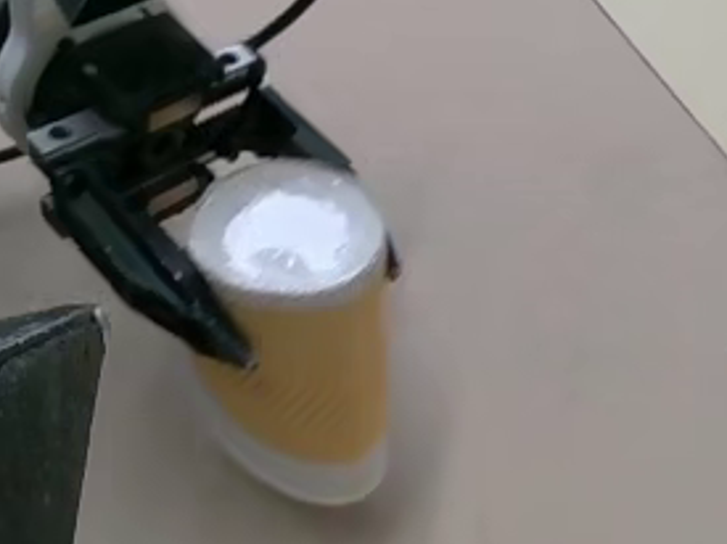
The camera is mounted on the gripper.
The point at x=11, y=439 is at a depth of 7.5 centimeters.
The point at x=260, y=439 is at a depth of 31.2 centimeters.
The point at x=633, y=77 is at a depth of 51.3 centimeters.
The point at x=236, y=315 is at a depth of 28.5 centimeters.
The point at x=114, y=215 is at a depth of 29.4 centimeters.
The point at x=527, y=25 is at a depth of 54.2 centimeters.
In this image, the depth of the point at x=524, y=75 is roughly 51.1 centimeters.
